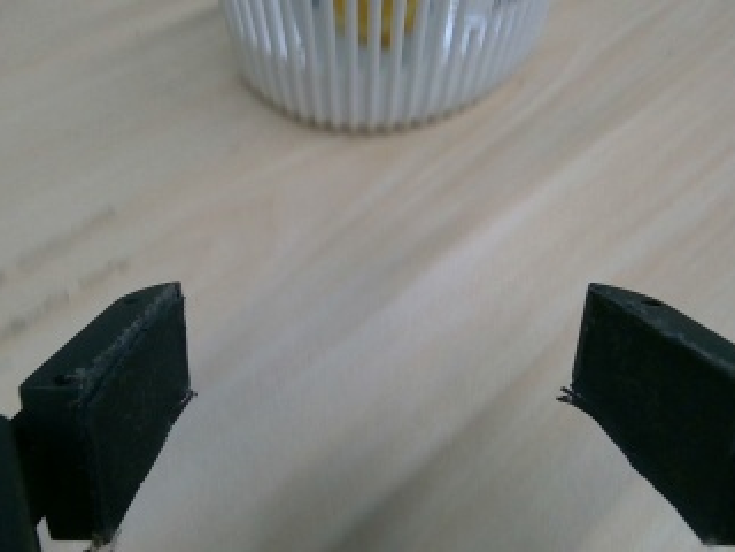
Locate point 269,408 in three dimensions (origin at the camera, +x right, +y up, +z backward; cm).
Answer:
(-2.9, -4.0, -14.8)

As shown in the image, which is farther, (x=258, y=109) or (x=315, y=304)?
(x=258, y=109)

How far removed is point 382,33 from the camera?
0.174m

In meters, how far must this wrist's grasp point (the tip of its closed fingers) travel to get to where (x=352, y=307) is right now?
0.054

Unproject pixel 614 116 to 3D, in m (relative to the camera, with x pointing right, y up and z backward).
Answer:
(0.107, 0.069, -0.223)

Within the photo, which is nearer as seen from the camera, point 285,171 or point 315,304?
point 315,304

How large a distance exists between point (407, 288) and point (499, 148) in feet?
0.263

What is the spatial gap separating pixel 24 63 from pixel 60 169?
8.8 centimetres

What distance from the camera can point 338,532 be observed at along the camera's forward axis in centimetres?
13.0

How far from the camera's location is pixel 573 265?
17.8 centimetres

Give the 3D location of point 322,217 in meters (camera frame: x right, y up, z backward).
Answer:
(-0.017, 0.022, -0.188)

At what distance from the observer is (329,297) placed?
0.169 m

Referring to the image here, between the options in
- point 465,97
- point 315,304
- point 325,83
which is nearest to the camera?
point 315,304

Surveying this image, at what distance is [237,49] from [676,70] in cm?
20.3

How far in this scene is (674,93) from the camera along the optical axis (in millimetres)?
231

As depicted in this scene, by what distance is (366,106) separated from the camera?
0.647 ft

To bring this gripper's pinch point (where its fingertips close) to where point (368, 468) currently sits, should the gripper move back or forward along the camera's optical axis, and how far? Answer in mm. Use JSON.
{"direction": "forward", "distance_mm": 25}

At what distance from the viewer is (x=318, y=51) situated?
18.1cm

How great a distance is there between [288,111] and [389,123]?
4.4cm

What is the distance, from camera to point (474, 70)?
0.654 ft

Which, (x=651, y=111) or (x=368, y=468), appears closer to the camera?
(x=368, y=468)

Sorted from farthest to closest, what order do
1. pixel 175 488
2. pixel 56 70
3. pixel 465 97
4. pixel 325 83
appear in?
pixel 56 70 > pixel 465 97 > pixel 325 83 > pixel 175 488

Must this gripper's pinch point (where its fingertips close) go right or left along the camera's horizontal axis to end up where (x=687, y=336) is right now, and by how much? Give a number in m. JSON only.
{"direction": "right", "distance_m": 0.046}

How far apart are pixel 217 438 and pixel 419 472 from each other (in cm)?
5.9

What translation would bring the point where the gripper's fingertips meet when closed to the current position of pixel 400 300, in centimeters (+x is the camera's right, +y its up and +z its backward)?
(0.8, -0.1, -5.5)

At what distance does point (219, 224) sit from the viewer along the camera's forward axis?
0.185 metres

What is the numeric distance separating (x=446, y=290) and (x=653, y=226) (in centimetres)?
8.3
